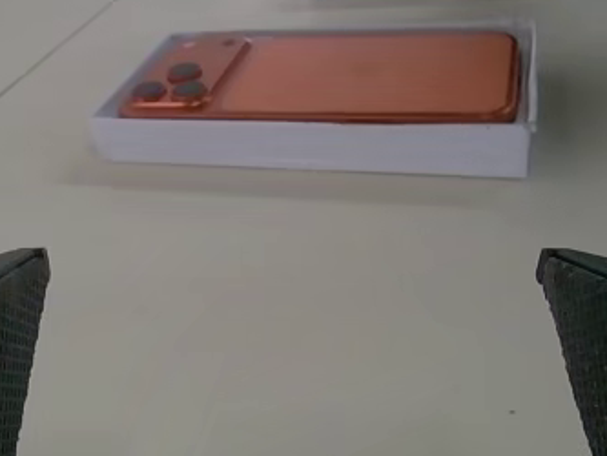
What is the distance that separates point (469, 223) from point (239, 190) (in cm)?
8.5

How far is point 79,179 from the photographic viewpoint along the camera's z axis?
0.961 feet

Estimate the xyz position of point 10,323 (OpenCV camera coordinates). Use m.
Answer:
(-0.036, 0.012, 0.086)

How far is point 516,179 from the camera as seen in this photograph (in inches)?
10.16

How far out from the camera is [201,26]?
41.3 cm

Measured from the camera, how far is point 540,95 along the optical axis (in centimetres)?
30.4

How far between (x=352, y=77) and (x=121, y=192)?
103 mm

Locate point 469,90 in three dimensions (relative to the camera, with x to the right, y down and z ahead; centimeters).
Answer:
(6.0, -5.1, 27.0)

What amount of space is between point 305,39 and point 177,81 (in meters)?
0.064

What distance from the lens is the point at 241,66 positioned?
0.315 metres

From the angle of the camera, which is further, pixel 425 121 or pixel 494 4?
pixel 494 4

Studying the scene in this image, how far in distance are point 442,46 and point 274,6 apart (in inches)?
6.01

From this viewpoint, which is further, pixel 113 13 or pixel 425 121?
pixel 113 13

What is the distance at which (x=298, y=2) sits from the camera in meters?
0.426

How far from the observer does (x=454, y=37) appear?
309 mm

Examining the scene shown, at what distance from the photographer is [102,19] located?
1.467 feet

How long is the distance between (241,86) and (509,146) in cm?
11.1

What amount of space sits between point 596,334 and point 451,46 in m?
0.230

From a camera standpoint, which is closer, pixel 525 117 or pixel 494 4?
pixel 525 117

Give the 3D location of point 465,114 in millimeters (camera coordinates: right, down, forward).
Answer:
(56, -40, 258)

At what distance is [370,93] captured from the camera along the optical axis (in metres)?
0.278
